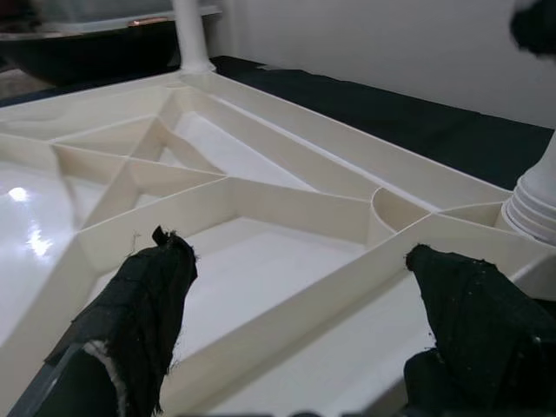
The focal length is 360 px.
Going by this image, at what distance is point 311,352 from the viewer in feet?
0.51

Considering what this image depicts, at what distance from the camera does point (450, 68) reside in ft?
1.51

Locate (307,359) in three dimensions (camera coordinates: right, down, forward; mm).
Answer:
(11, 66, 152)

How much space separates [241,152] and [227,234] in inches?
5.39

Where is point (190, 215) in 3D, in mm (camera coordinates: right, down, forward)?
(-61, 6, 235)

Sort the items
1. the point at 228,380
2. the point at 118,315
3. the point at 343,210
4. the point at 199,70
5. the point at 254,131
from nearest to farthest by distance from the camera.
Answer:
the point at 118,315 < the point at 228,380 < the point at 343,210 < the point at 254,131 < the point at 199,70

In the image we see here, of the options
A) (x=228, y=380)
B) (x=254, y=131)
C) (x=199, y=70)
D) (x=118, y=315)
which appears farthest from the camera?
(x=199, y=70)

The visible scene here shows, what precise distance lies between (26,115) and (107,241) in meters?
0.26

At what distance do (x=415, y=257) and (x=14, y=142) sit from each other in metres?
0.39

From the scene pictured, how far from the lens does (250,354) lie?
149mm

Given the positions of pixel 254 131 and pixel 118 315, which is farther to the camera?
pixel 254 131

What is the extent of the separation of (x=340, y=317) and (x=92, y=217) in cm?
16.5

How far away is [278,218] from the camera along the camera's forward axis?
0.24 m

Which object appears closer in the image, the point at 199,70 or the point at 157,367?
the point at 157,367

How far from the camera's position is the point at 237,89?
44.2cm

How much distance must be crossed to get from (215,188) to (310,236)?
0.07 metres

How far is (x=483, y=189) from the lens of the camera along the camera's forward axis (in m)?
0.22

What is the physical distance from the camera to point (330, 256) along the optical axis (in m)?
0.21

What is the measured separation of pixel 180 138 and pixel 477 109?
369mm

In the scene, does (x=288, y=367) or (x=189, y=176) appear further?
(x=189, y=176)

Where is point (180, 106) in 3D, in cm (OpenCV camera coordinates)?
(-13.4, -13.3, 46.6)

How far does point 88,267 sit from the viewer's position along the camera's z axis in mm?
208

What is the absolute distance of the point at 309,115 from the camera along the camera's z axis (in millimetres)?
337
